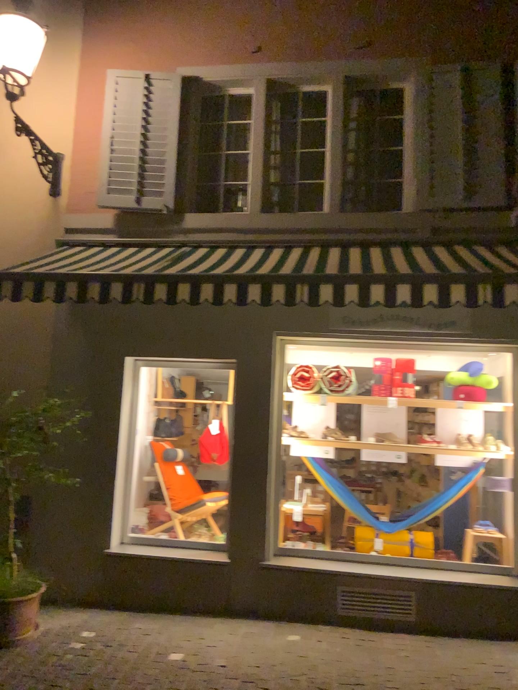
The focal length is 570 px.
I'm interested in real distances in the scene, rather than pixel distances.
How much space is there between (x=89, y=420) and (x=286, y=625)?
7.79 ft

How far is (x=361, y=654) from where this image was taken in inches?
159

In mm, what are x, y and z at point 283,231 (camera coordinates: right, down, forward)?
(220, -919, 4984)

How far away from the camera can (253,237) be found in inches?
191

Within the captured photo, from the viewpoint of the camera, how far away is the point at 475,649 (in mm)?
4305

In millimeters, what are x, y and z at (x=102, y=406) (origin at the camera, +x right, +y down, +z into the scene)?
(-1349, 604, 4980)

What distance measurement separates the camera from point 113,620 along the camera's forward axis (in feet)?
15.0

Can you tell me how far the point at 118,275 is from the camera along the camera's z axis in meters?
4.19

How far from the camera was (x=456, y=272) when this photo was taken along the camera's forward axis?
3.88 meters

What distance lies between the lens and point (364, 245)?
14.7 feet

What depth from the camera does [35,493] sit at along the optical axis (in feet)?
15.2

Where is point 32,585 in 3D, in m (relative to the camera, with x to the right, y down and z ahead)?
(-1.68, 1.85, 4.28)

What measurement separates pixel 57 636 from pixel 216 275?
2919 millimetres

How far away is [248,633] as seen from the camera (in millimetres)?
4438

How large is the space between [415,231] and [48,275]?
2932 millimetres
